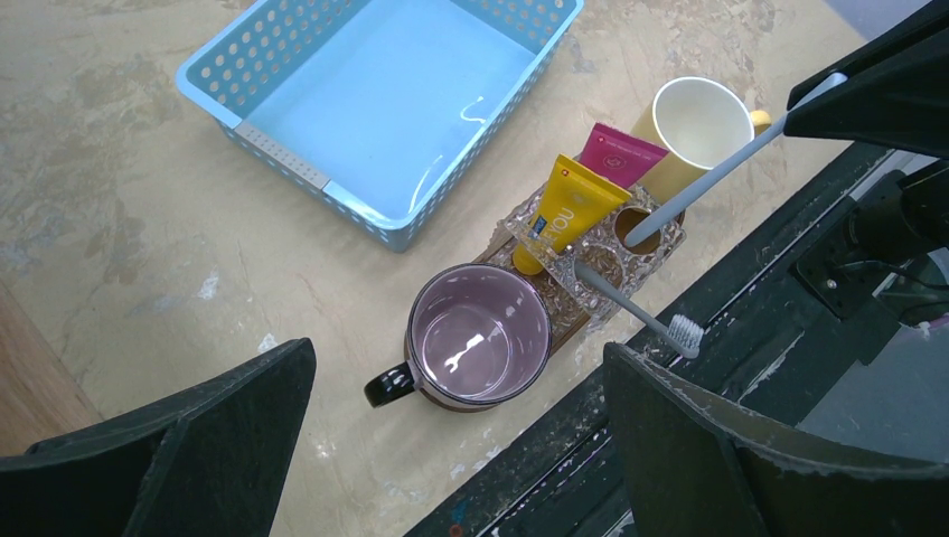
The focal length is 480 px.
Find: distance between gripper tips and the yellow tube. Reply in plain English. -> Around 16.7 cm, I'd say.
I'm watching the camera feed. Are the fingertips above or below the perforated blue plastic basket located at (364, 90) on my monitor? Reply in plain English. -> The fingertips appear below the perforated blue plastic basket located at (364, 90) in the 2D image.
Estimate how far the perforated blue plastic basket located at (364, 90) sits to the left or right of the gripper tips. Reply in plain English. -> 10.6 cm left.
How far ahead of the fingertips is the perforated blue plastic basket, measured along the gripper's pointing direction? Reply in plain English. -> About 36.1 cm.
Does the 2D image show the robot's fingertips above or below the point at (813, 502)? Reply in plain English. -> The robot's fingertips appear above the point at (813, 502) in the 2D image.
